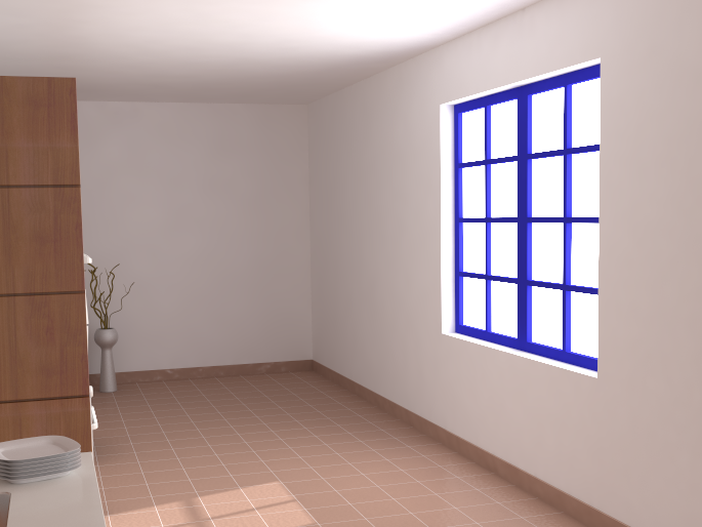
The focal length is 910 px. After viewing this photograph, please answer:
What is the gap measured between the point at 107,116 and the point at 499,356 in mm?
4519

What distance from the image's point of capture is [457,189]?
5732mm

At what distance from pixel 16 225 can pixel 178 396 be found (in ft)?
14.1

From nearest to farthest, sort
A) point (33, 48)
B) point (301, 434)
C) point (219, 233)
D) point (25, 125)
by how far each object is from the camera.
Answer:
1. point (25, 125)
2. point (33, 48)
3. point (301, 434)
4. point (219, 233)

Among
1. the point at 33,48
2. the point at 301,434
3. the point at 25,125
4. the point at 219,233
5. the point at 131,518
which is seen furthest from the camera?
the point at 219,233

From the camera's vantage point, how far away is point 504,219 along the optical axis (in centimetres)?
516

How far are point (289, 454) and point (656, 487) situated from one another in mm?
2449

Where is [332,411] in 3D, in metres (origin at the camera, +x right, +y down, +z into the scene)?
(-0.14, 1.11, 6.79)

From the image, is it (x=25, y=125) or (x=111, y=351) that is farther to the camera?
(x=111, y=351)

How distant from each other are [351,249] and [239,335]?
1.62 metres

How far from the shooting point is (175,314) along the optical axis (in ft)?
27.0

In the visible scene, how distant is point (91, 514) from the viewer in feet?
6.74

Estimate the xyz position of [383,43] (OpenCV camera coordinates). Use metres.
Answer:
(0.20, -1.33, 5.56)

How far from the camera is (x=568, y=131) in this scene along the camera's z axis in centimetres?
454

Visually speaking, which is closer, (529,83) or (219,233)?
(529,83)

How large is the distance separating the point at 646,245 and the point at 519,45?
57.6 inches

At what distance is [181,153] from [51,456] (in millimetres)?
6076

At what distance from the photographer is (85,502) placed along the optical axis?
214 centimetres

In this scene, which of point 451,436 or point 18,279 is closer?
point 18,279

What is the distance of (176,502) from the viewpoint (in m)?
4.65

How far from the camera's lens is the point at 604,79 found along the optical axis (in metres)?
4.07

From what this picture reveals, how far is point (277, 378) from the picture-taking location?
8195 millimetres

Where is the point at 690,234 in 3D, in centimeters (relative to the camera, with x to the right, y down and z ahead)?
(131, -11, 355)
